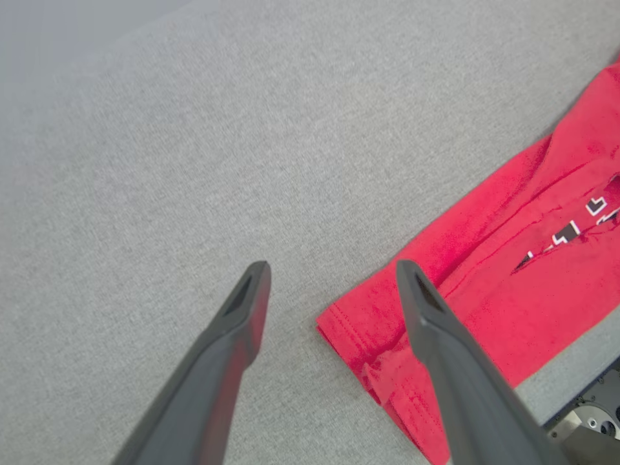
Using depth, how far is the point at (248, 445) from the point at (566, 144), in inches? Format: JSON
Answer: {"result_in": 13}
Am I right that the point at (241, 300) is closer to the camera than the point at (566, 144), or not? Format: JSON
Answer: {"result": true}
Relative to the camera, is the point at (248, 445) farther off than the point at (323, 133)? Format: JSON
Answer: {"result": false}
From the camera's point of view, is the point at (211, 110) more than 20 inches away? Format: JSON
Answer: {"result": false}
Estimate, in the real 3D scene, the distance from the point at (211, 110) to the point at (323, 133). Report lengths in inches. Format: JSON
Answer: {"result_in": 4}
How far is the point at (53, 181) from me, looking through this camera, in inches? Format: JSON
Answer: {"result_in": 11}
Estimate the distance from the camera to the point at (102, 295). Report lengths in inches. Format: JSON
Answer: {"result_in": 10}
